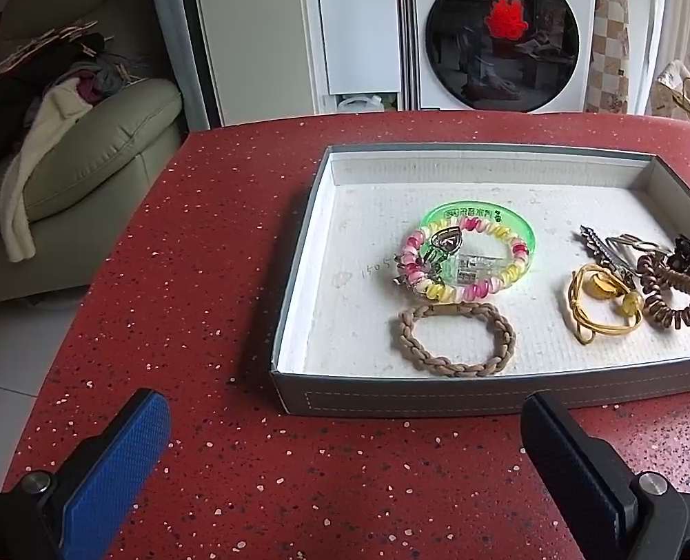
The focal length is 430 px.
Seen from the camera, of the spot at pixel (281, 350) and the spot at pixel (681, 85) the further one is the spot at pixel (681, 85).
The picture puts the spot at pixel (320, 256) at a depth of 10.7 inches.
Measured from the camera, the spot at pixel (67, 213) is 32.3 inches away.
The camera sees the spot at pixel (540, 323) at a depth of 8.5 inches.
